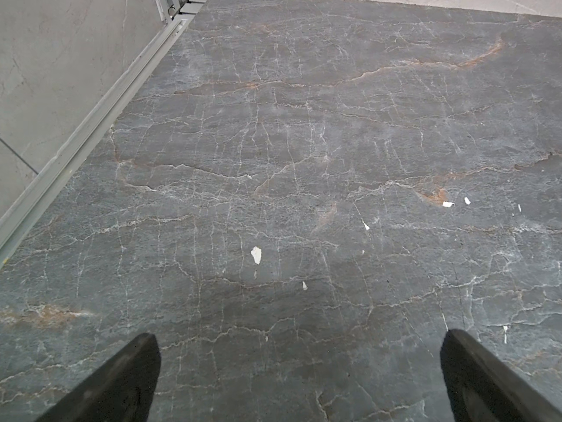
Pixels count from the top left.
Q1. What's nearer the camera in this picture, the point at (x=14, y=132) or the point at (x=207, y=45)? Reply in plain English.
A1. When the point at (x=14, y=132) and the point at (x=207, y=45) are compared by distance to the camera, the closer is the point at (x=14, y=132).

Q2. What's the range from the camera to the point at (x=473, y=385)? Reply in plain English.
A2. Along the camera's viewing axis, the point at (x=473, y=385) is 3.0 inches out.

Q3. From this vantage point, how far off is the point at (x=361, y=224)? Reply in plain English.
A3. Relative to the camera, the point at (x=361, y=224) sits at a depth of 7.3 inches.

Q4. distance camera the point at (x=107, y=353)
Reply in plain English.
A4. Along the camera's viewing axis, the point at (x=107, y=353) is 6.4 inches out.

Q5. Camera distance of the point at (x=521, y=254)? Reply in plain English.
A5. The point at (x=521, y=254) lies at roughly 6.6 inches from the camera.

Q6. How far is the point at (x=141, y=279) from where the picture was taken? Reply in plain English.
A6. The point at (x=141, y=279) appears at a camera distance of 7.1 inches.

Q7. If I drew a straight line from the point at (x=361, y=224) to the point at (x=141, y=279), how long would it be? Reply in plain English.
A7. The distance separating the point at (x=361, y=224) and the point at (x=141, y=279) is roughly 5.4 inches.

